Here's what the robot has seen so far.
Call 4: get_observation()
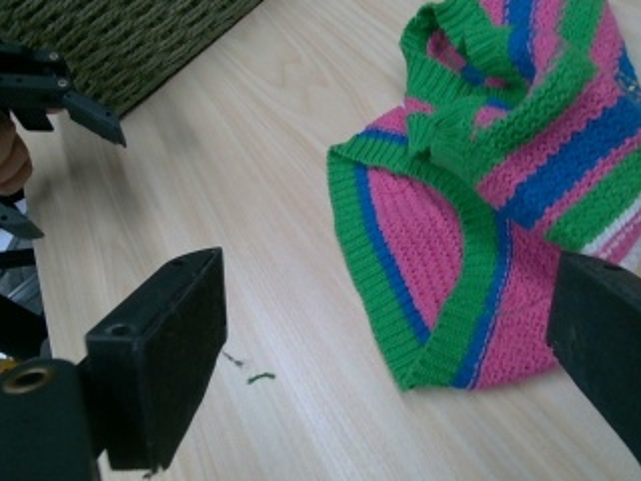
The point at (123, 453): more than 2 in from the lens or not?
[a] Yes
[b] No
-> [a]
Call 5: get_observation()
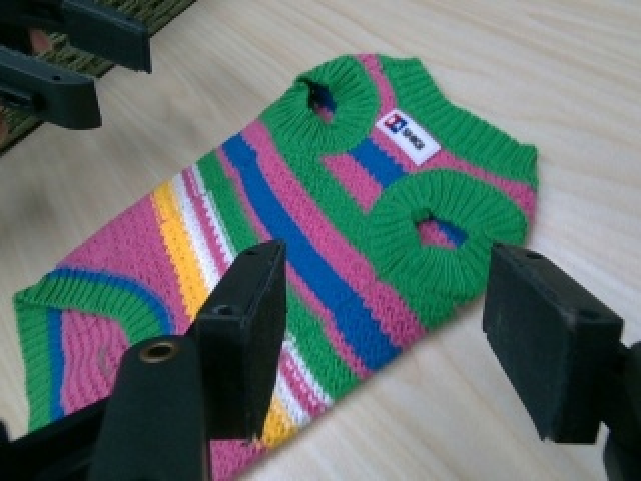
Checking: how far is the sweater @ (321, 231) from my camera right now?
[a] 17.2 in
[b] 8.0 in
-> [b]
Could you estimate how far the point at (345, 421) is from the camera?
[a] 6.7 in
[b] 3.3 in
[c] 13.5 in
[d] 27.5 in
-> [a]
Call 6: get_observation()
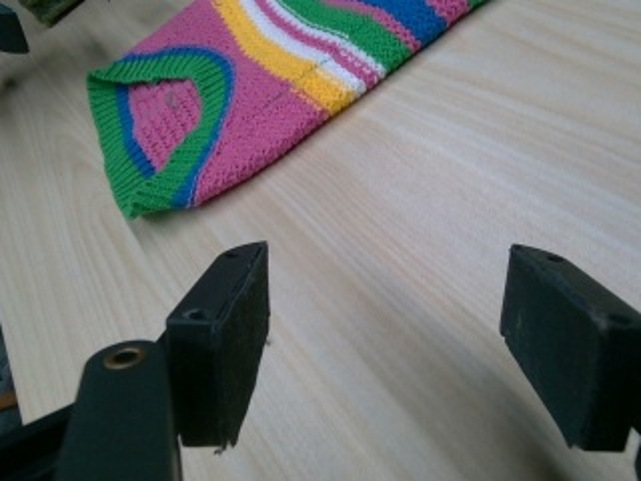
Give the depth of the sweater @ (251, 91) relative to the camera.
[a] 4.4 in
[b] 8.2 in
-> [b]
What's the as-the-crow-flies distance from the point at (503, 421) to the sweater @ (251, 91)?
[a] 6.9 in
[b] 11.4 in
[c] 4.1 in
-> [a]
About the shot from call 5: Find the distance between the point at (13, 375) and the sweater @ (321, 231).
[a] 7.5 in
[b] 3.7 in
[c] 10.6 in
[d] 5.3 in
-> [a]
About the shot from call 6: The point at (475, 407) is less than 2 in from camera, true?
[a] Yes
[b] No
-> [b]
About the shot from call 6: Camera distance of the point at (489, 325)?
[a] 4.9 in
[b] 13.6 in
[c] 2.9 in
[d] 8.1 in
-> [a]
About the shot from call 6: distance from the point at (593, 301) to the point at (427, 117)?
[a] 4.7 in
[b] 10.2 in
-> [a]
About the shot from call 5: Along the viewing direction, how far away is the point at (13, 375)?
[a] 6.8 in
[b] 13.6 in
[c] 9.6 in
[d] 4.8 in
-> [c]
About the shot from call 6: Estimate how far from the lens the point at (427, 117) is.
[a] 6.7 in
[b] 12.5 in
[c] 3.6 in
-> [a]
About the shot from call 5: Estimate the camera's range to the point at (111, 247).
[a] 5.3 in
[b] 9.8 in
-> [b]
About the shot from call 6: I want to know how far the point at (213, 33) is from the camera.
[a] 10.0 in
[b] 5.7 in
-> [a]
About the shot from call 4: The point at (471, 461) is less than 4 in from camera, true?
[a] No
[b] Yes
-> [a]
